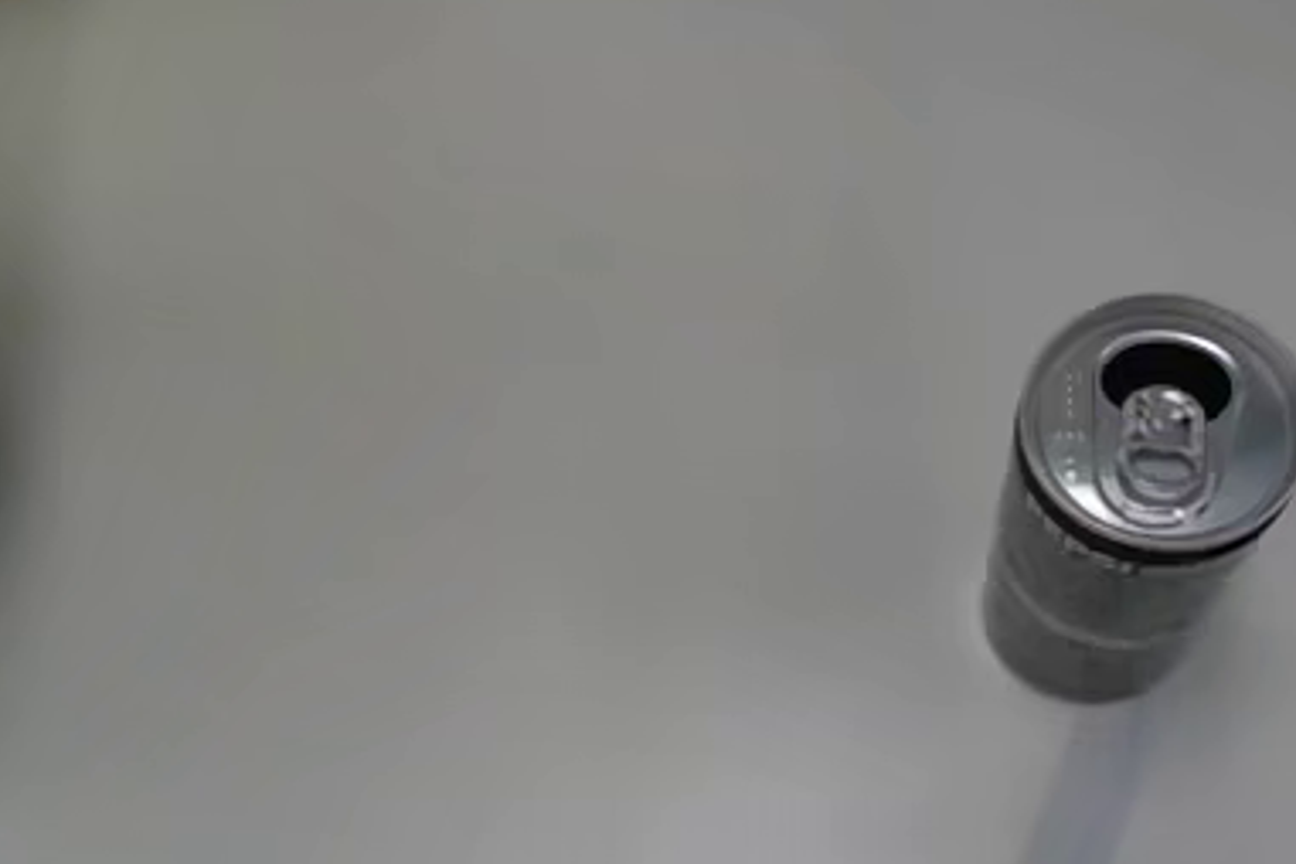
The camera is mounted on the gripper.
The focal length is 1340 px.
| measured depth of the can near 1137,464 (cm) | 24.4 |
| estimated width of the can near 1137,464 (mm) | 47 |
